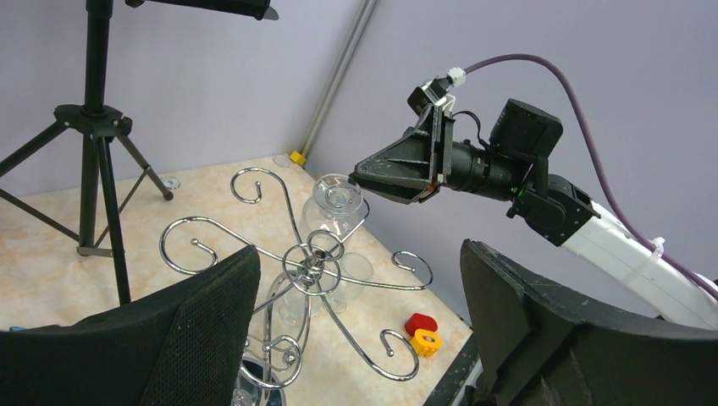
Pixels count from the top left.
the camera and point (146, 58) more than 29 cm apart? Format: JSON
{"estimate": true}
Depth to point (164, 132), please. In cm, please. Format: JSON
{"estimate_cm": 73.0}
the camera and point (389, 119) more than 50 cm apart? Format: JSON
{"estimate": true}
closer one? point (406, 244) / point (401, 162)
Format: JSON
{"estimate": "point (401, 162)"}
